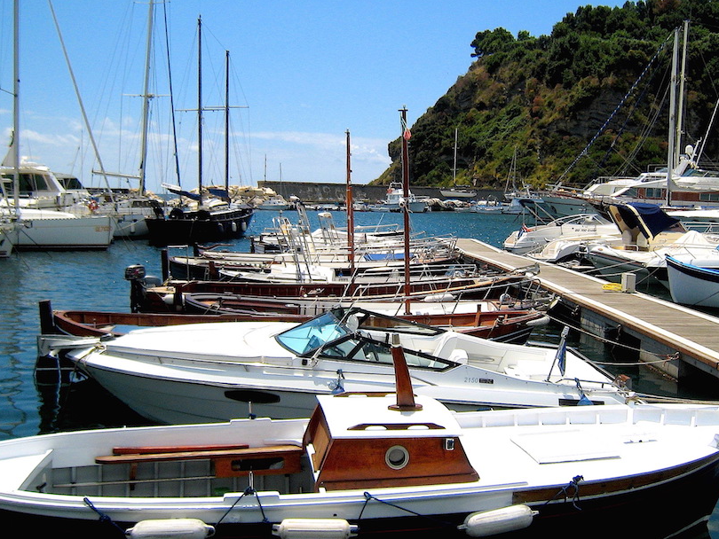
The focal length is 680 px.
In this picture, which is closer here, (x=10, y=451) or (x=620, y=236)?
(x=10, y=451)

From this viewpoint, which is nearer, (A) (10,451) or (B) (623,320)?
(A) (10,451)

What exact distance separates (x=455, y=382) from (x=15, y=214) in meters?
33.7

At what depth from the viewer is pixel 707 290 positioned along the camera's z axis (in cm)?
2162

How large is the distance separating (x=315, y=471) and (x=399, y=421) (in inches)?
35.1

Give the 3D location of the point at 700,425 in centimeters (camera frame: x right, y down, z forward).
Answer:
(415, 189, 825)

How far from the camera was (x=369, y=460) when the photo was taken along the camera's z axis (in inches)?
248

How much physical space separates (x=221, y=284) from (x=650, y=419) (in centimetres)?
1266

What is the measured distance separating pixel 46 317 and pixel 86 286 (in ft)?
43.4

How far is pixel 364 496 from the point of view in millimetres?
5986

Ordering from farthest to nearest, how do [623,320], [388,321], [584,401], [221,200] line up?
[221,200]
[623,320]
[388,321]
[584,401]

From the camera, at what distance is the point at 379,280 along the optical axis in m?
20.1

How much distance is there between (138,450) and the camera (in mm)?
7078

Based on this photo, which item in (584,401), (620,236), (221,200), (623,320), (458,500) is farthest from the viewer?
(221,200)

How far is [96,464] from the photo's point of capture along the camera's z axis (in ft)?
22.8

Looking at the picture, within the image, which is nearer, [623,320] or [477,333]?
[477,333]

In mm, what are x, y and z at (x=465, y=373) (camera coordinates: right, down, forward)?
(1564, 1524, 10086)

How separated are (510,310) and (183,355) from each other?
8389 mm

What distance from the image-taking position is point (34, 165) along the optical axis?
44.8m

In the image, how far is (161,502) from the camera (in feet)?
19.4

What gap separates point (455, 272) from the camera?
75.2ft

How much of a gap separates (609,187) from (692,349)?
138 feet

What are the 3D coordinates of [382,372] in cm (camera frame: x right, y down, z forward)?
(34, 149, 1004)
